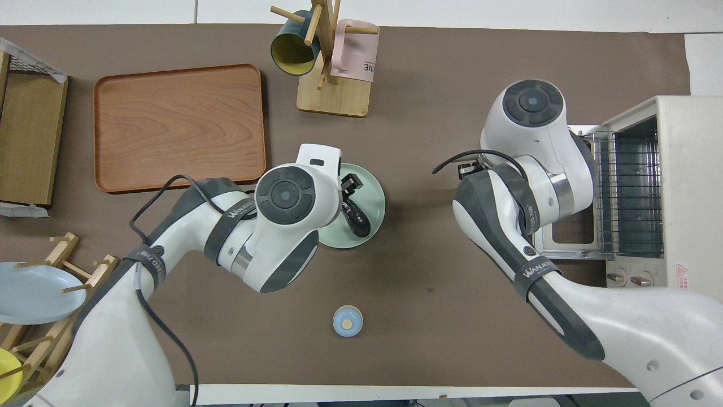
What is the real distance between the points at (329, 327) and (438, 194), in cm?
37.1
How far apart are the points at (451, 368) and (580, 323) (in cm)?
48.7
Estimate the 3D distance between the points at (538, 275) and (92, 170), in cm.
90.4
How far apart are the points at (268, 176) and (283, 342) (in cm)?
49.8
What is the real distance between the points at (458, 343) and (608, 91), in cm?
66.0
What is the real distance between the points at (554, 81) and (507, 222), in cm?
56.6
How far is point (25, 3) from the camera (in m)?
0.894
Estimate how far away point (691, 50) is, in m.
0.888
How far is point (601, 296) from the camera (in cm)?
38.8
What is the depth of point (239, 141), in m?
0.853
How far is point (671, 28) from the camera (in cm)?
89.0
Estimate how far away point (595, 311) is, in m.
0.382
